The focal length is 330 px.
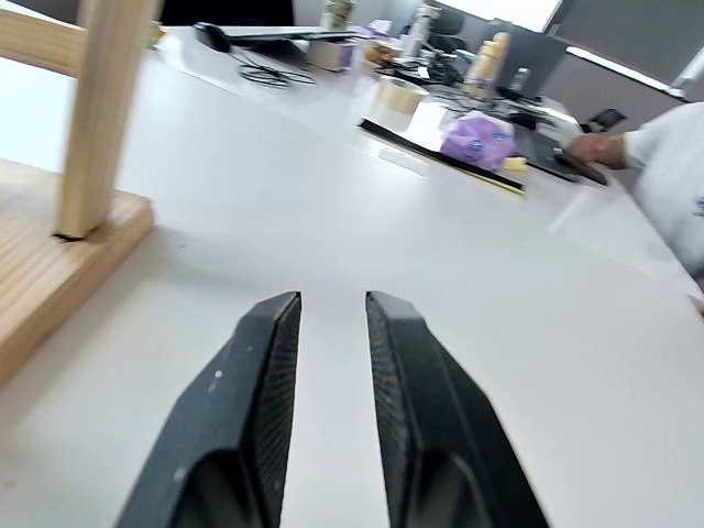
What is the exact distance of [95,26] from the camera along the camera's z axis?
0.154m

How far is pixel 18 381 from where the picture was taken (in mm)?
162

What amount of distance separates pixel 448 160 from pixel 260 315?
61.3cm

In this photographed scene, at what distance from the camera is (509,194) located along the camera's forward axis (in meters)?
0.578

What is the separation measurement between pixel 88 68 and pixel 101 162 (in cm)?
5.0

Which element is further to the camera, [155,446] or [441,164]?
[441,164]

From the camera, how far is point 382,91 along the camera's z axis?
0.750m

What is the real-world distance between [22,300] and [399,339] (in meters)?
0.198

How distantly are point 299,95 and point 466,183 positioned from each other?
14.45 inches

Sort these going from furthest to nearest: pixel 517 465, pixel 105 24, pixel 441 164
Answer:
pixel 441 164 > pixel 105 24 > pixel 517 465

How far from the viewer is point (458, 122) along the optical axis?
60.2 cm

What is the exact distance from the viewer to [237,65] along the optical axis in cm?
67.0

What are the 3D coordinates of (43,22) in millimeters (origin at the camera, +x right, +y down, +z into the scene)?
(-164, -141, 174)

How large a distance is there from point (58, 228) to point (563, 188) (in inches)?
31.80

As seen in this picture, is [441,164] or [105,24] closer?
[105,24]

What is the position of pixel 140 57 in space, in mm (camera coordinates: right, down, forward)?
(-113, -124, 183)

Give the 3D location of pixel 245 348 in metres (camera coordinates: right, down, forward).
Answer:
(-0.020, 0.013, 0.068)

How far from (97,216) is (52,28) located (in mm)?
103

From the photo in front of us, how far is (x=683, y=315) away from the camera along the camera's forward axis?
421 millimetres

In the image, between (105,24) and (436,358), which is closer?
(436,358)

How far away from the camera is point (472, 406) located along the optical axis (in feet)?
0.199

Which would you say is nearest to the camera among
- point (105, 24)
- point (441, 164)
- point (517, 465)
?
point (517, 465)

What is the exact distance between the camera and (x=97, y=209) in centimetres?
21.1
